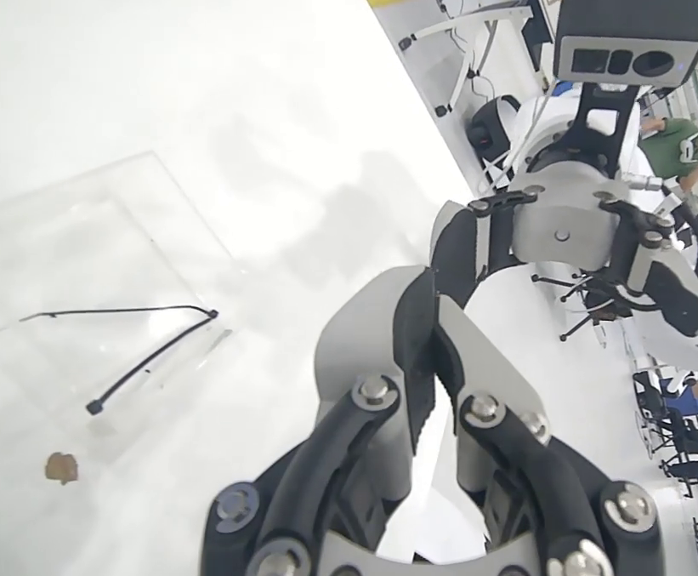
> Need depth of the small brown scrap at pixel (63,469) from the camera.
184 mm
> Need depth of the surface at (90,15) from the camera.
251 mm
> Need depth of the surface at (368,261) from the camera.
379 mm
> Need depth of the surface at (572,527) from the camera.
57 mm
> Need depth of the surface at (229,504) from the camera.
76 mm
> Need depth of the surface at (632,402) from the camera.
3878 mm
